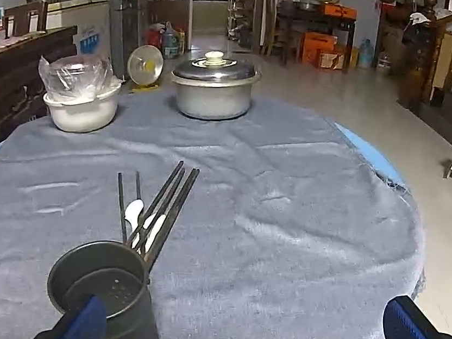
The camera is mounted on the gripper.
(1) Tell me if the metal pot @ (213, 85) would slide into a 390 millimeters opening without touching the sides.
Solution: Yes.
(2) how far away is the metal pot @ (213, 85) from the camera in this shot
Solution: 0.661 meters.
